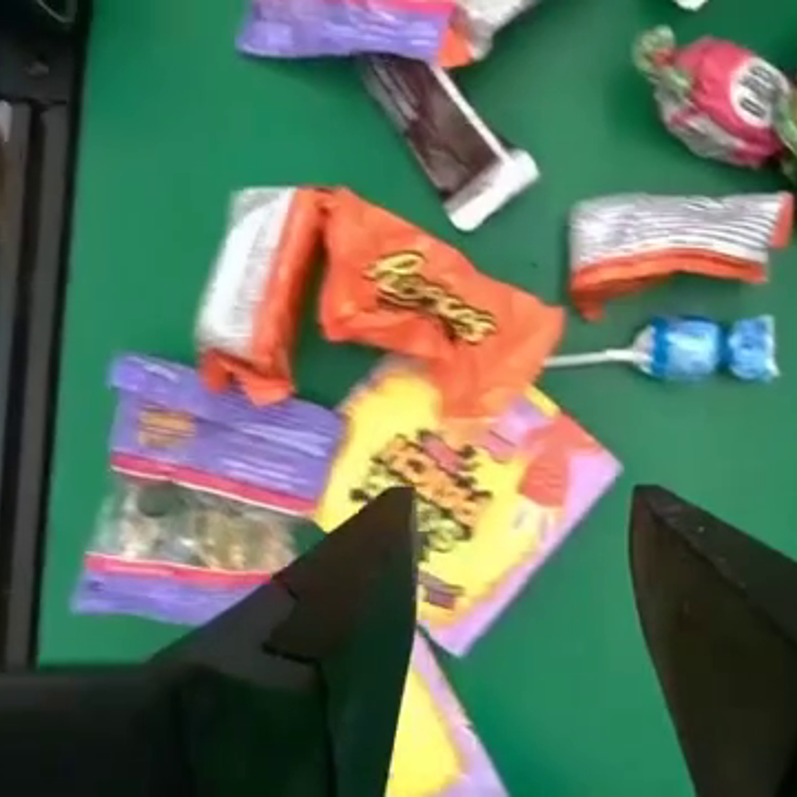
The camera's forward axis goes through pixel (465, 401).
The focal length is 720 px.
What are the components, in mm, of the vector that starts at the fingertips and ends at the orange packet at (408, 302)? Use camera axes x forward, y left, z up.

(106, 25, 47)

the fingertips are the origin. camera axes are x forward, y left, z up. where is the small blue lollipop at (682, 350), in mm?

(106, -57, 32)

